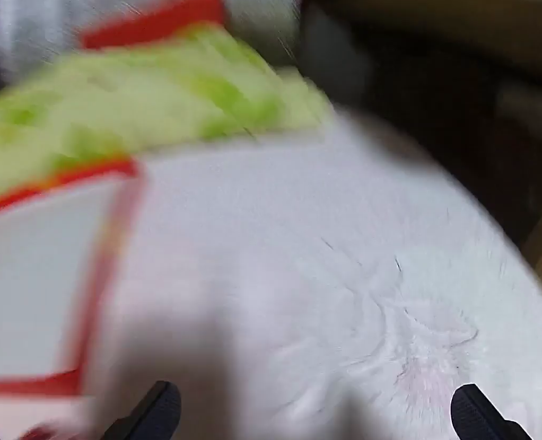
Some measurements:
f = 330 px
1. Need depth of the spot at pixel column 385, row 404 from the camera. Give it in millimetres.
157 millimetres
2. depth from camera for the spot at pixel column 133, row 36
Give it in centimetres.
76.1 centimetres
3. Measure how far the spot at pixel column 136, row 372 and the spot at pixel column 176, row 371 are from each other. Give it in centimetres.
2.7 centimetres
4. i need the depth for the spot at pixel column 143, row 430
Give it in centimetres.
7.3 centimetres
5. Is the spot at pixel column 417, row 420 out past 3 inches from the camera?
Yep
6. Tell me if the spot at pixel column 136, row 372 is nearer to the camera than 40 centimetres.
Yep
